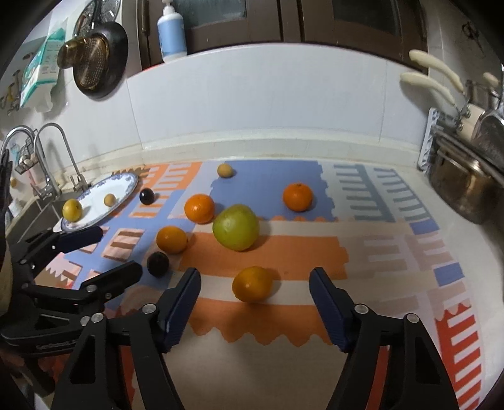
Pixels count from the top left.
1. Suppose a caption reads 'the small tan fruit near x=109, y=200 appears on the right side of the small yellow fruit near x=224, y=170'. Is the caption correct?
No.
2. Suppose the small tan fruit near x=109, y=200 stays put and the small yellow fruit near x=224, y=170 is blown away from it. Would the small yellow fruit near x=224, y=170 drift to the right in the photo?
Yes.
